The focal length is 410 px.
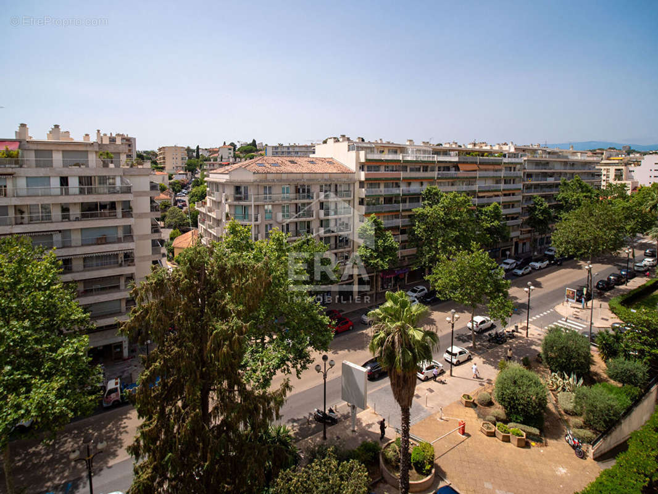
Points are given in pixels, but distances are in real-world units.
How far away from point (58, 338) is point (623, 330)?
4032 centimetres

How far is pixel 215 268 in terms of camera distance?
53.9 feet

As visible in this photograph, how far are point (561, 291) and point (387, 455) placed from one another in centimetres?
3876

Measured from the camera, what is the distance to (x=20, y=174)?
29812 millimetres

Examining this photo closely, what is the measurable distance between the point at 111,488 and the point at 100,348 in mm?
16549

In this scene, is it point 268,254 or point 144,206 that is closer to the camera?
point 268,254

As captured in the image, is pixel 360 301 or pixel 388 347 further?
pixel 360 301

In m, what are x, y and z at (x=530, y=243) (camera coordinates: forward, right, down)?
(73.12, 35.68, -0.60)

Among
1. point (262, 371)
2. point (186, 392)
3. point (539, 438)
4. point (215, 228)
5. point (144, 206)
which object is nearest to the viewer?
point (186, 392)

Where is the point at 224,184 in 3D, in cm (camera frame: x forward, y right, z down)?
(4375, -1102, -657)

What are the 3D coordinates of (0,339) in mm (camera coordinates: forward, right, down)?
(19453, -15480, 4346)

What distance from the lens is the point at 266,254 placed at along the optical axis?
2842 centimetres

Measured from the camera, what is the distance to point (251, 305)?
17.2 meters

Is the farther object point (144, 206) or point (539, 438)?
point (144, 206)

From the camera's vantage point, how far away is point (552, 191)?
75.1m

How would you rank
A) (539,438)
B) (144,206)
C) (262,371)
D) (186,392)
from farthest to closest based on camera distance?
1. (144,206)
2. (539,438)
3. (262,371)
4. (186,392)

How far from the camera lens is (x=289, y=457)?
59.1 ft

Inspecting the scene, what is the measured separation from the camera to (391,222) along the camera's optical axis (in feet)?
167

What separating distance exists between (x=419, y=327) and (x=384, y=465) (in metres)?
8.15

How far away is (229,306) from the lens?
52.5ft

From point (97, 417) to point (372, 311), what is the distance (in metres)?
20.9

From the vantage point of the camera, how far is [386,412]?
2694 cm

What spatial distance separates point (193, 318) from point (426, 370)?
21105 millimetres
